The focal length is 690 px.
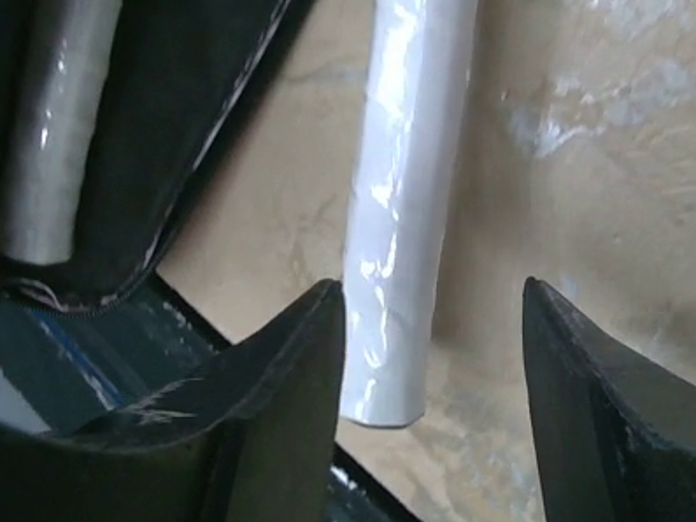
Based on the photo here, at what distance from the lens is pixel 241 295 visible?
277mm

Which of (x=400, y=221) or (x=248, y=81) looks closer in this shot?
(x=400, y=221)

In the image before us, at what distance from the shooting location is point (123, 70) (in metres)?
0.243

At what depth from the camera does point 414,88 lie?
6.60 inches

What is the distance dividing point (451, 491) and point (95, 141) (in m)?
0.176

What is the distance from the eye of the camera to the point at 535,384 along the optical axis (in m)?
0.122

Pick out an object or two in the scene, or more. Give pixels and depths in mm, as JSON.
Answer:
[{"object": "white racket handle", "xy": [423, 77], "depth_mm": 167}]

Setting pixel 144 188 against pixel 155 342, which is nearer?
pixel 144 188

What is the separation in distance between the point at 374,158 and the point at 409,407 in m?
0.069

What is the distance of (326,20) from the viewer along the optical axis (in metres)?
0.225

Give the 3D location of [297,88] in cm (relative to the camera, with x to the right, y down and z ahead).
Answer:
(-1.7, -5.9, 23.8)

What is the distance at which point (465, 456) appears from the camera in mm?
235

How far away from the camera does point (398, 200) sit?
0.580 ft

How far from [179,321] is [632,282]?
0.185 meters

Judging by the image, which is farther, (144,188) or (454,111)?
(144,188)

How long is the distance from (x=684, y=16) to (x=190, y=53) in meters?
0.155

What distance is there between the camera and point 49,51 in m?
0.225

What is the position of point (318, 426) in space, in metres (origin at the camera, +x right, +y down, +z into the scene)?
(-0.004, 0.026, 0.114)
